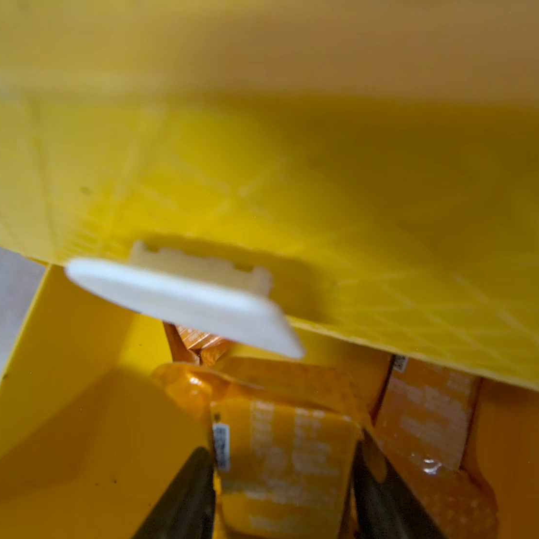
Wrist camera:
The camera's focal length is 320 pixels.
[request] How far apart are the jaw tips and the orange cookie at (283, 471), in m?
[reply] Around 0.020m.
